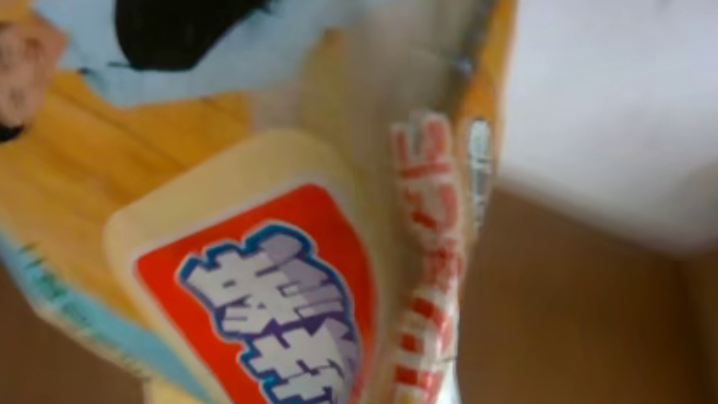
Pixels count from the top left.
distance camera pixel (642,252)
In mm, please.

around 1023mm

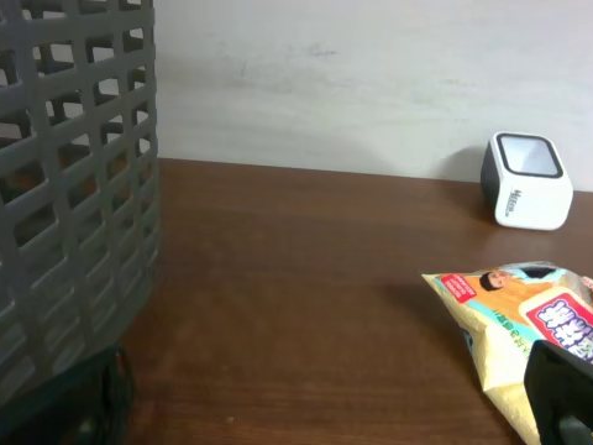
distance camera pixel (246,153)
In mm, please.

around 637mm

